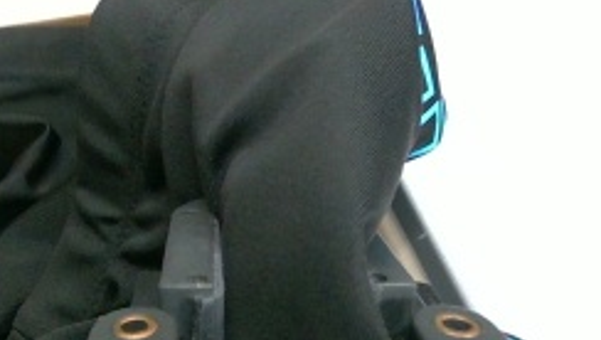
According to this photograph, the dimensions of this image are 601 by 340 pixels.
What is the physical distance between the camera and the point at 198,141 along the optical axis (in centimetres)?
9.7

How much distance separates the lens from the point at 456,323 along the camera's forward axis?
0.076 meters

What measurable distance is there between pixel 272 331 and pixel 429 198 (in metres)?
0.238

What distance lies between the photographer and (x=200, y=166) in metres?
0.097

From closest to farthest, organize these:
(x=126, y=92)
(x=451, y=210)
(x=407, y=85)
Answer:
(x=407, y=85) → (x=126, y=92) → (x=451, y=210)

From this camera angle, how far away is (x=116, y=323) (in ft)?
0.224

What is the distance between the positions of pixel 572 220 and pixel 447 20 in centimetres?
14.8

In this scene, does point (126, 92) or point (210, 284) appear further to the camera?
point (126, 92)

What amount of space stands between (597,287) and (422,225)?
20.0 centimetres

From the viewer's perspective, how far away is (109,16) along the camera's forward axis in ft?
0.435

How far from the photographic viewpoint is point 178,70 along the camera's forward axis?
0.362 ft

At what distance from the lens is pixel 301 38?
3.74 inches

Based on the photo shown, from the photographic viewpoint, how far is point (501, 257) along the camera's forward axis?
303 millimetres

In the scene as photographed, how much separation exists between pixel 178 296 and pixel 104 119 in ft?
0.234

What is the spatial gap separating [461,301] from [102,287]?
10.7cm

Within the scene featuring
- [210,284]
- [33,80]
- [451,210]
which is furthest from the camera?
[451,210]

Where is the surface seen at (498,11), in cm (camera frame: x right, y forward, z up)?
(13.6, 40.7, 11.1)

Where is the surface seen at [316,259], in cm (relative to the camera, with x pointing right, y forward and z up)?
(0.2, 7.6, -1.3)

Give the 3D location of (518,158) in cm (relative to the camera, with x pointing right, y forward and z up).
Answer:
(12.9, 34.5, 0.6)

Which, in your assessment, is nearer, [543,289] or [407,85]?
[407,85]

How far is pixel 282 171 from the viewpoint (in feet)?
0.274

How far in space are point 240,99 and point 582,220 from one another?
1.015 feet

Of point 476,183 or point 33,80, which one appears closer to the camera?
point 33,80
